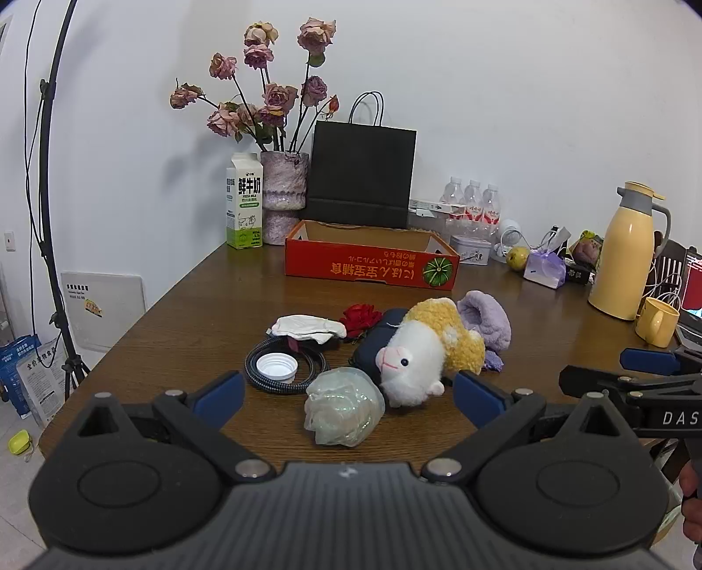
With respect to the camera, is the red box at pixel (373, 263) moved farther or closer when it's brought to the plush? closer
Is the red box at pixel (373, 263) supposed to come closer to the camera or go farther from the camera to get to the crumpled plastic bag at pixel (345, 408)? closer
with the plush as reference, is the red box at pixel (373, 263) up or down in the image up
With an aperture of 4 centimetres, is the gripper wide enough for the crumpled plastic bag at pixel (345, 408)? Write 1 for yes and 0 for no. 0
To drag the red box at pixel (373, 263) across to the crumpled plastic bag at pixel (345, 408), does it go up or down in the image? down
